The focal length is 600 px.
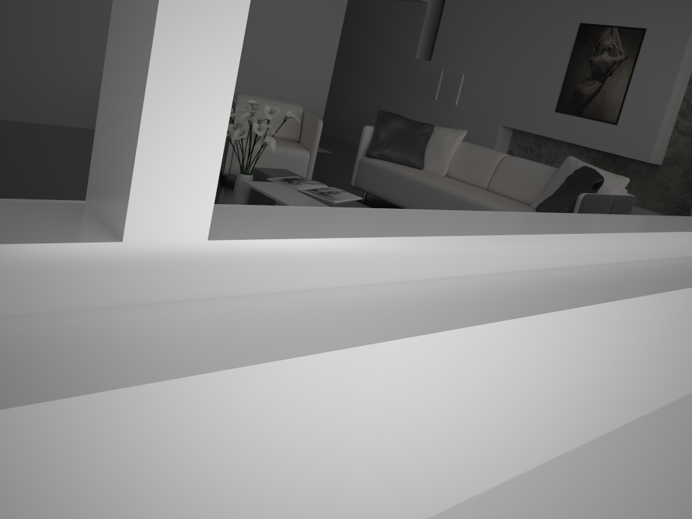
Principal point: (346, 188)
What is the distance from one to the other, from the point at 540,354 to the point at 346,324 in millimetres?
1331

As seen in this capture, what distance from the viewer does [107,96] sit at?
55 cm

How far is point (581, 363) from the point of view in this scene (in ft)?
6.37

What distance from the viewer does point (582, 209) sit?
4034 mm

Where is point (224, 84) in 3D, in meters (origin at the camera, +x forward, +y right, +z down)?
(0.53, -0.11, -0.09)

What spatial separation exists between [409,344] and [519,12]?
6662 mm

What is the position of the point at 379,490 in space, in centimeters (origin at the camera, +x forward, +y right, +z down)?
(143, 8, 73)

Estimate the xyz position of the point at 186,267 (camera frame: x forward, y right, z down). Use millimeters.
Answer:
(557, -149, 75)

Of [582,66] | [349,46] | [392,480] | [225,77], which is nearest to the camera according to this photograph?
[225,77]

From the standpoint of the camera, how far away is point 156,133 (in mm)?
501

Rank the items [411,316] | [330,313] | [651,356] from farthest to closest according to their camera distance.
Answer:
1. [651,356]
2. [411,316]
3. [330,313]

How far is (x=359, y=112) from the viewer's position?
9.34 meters

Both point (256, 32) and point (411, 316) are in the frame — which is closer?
point (411, 316)

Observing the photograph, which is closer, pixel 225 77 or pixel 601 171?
pixel 225 77

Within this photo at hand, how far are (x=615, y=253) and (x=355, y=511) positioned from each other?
84 centimetres

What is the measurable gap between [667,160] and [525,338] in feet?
17.4

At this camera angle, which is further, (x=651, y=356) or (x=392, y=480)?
(x=651, y=356)

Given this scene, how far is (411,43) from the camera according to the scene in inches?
336

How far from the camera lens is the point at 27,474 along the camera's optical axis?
0.86 m

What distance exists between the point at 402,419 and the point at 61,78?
17.7ft

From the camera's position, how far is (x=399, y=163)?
5528 mm

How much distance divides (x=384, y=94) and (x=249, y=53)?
2.69m

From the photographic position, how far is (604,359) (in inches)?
80.7
